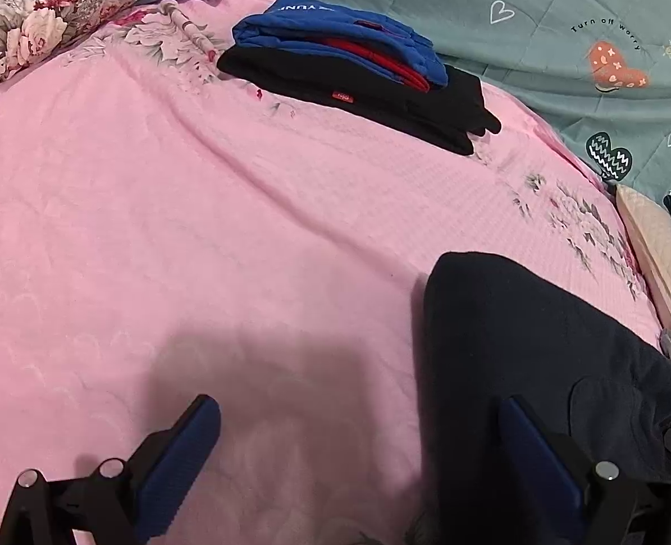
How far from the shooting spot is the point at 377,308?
180mm

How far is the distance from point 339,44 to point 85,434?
0.366 meters

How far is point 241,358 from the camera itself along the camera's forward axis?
0.137 meters

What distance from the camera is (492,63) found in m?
0.474

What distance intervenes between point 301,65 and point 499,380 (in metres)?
0.306

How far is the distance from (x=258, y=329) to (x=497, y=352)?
103 mm

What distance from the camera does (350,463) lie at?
4.76 inches

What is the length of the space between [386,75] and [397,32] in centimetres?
9.3

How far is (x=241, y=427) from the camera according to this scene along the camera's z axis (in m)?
0.118

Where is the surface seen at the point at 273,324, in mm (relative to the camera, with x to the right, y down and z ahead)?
(-28, 23, 153)

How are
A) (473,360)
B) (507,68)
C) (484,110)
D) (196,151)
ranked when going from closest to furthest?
(473,360) < (196,151) < (484,110) < (507,68)

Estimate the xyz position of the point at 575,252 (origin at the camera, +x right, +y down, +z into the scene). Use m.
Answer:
(0.286, -0.030, 0.341)

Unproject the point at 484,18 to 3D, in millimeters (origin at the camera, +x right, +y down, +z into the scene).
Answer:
(240, -438, 427)

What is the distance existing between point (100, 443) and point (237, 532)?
0.194 feet

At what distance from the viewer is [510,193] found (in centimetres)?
34.5

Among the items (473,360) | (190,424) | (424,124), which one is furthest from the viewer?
(424,124)

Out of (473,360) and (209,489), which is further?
(473,360)

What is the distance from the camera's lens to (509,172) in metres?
0.380

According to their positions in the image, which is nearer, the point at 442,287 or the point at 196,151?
the point at 442,287

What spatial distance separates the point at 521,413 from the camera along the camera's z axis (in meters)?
0.091

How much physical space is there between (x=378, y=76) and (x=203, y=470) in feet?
1.144

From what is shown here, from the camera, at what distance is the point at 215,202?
0.616 ft

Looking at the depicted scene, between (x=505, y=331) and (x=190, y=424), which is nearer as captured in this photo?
(x=190, y=424)
